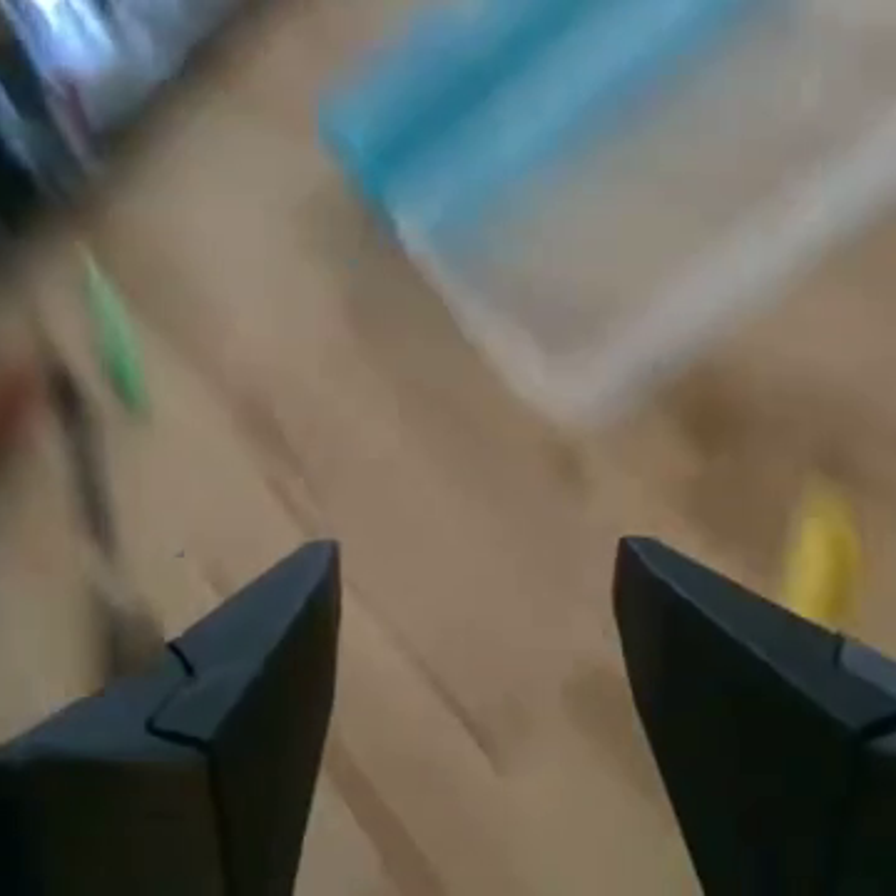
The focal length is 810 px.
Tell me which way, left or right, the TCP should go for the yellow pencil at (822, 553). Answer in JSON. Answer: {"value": "right"}
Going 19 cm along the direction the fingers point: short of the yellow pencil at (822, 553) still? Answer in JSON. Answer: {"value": false}
